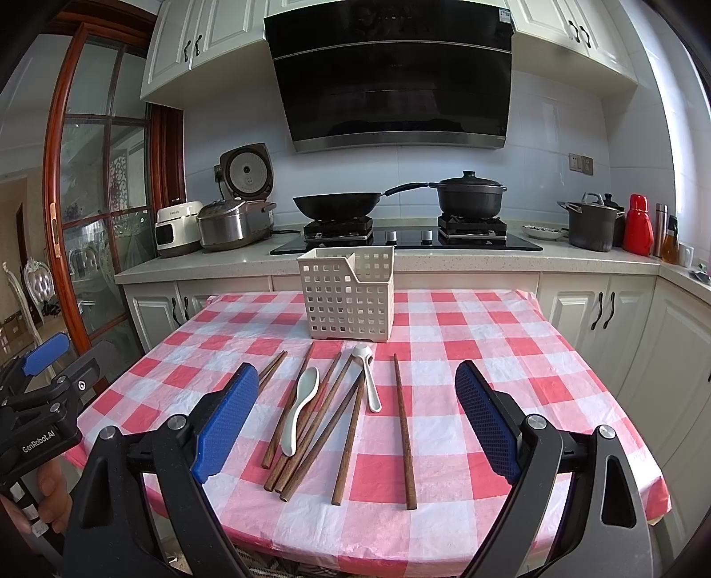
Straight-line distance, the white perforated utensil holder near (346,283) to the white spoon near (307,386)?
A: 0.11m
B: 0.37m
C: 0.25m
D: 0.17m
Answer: D
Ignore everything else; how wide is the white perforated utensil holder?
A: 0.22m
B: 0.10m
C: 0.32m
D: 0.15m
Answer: D
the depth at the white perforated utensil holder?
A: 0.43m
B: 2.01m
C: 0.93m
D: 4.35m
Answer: A
